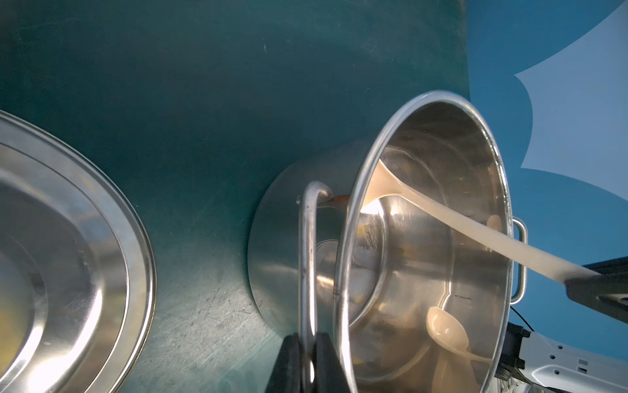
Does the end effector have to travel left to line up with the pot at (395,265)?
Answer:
No.
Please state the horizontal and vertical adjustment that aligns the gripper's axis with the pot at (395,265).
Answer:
13.6 cm to the right, 15.3 cm down.
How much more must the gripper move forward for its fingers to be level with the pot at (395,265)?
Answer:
~21.1 cm.
